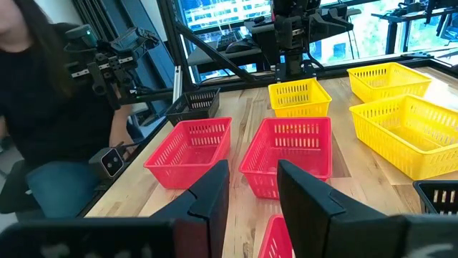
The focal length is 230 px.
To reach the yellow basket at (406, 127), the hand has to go right.
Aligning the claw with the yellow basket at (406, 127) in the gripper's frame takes 29.8 cm to the right and 8.5 cm down.
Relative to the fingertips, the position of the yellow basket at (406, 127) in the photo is higher.
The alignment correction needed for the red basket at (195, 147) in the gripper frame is 8.9 cm to the left and 15.2 cm down.
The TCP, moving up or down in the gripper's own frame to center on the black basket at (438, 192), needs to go 8.7 cm down.
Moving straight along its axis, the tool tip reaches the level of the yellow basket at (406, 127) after 28.8 cm.
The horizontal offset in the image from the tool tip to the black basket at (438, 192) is 20.1 cm to the right.
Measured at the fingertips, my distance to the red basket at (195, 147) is 39.4 cm.
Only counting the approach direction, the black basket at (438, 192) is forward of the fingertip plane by 10.3 cm.
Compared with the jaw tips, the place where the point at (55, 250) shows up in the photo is lower.
